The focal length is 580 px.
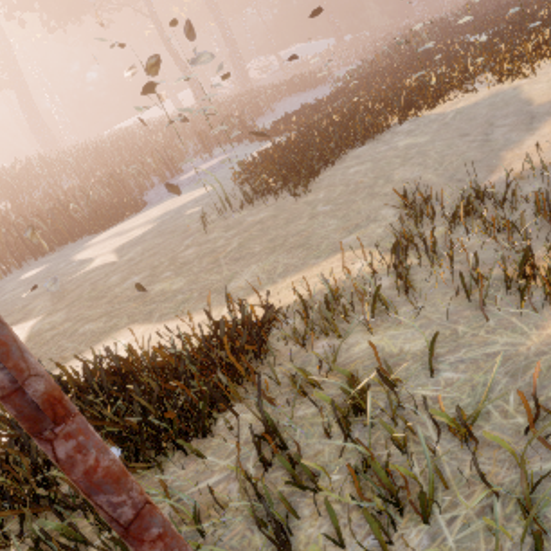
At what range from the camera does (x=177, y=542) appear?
7.23 ft

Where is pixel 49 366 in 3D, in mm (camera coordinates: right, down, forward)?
(-2638, 1158, 7589)

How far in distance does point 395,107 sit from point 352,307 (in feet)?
27.9

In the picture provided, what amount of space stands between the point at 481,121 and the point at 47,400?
9364mm

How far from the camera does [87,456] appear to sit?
204cm

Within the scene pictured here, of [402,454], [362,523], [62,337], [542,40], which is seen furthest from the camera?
[542,40]

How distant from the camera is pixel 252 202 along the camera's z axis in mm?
10773

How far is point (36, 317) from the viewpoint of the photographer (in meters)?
10.3

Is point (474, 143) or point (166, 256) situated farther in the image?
point (166, 256)

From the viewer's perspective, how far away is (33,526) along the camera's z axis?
10.2ft

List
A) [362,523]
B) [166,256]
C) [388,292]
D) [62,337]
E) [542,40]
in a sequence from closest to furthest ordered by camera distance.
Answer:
1. [362,523]
2. [388,292]
3. [62,337]
4. [166,256]
5. [542,40]

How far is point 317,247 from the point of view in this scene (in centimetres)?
740

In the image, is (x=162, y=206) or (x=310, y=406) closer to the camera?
(x=310, y=406)

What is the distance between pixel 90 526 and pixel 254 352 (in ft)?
5.68

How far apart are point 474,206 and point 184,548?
5097 millimetres

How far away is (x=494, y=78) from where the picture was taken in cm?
1173

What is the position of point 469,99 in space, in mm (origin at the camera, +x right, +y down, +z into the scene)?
(3811, -3385, 11182)

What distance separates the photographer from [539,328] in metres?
3.53

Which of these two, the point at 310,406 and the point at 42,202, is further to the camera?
the point at 42,202

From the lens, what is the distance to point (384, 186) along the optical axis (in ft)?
28.7

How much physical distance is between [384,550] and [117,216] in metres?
16.8

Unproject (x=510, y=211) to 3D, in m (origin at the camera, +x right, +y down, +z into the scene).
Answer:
(2.64, -0.72, 6.20)

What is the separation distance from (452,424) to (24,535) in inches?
102
